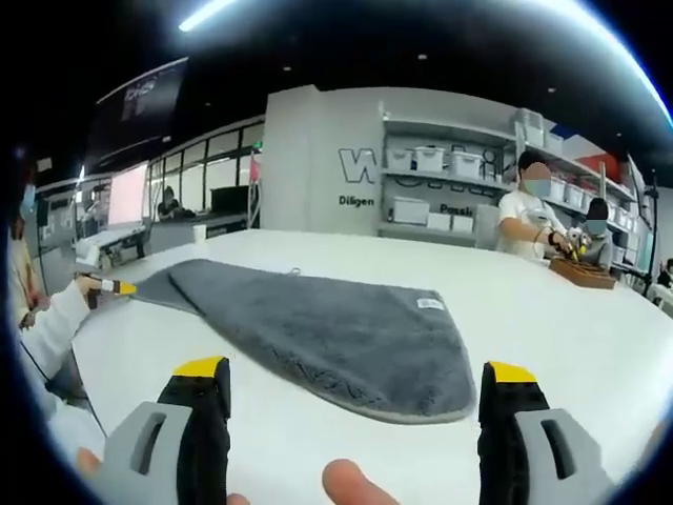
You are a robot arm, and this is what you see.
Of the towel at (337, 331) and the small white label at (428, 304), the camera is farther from the small white label.
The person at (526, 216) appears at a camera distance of 96.8 cm.
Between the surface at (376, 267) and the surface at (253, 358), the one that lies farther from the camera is the surface at (376, 267).
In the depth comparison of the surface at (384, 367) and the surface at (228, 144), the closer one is the surface at (384, 367).
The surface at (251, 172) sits 261.1 cm from the camera.
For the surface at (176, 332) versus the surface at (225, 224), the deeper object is the surface at (225, 224).
